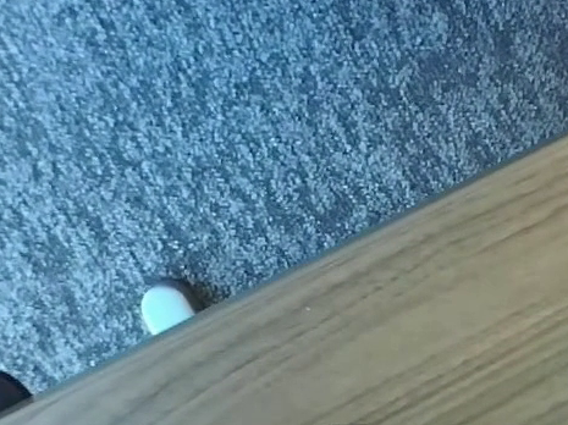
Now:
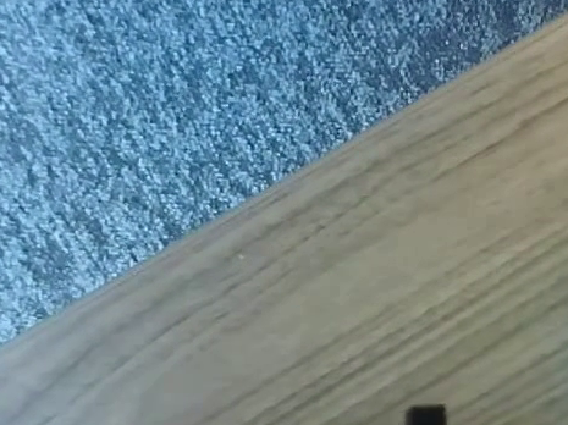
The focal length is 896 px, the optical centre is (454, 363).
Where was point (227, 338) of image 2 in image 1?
[291, 377]
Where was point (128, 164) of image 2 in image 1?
[132, 165]
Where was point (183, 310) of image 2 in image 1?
[254, 352]
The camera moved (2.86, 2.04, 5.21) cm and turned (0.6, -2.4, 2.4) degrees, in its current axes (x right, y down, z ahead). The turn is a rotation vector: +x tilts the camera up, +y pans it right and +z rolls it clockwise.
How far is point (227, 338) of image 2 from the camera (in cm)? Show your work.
Same point in image 1: (291, 377)
Lens distortion: small
Corrected for the turn = (291, 377) rotated by (-0.6, 2.4, -2.4) degrees = (330, 392)
Parallax in x = 330 − 227 = 103 px
Pixels from centre = 330 − 454 = -124 px
Depth = (focal length × move right − pixels from centre × move ahead) ÷ parallax = (896 × 2.86 − (-124) × 5.21) ÷ 103 = (2562.56 − (-646.04)) ÷ 103 = 3208.6 ÷ 103 = 31.2 cm
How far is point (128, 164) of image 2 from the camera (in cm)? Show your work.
Same point in image 1: (132, 165)
Lens distortion: small
Corrected for the turn = (132, 165) rotated by (-0.6, 2.4, -2.4) degrees = (167, 190)
Parallax in x = 167 − 128 = 39 px
Pixels from centre = 167 − 454 = -287 px
Depth = (focal length × move right − pixels from centre × move ahead) ÷ parallax = (896 × 2.86 − (-287) × 5.21) ÷ 39 = (2562.56 − (-1495.27)) ÷ 39 = 4057.83 ÷ 39 = 104.0 cm
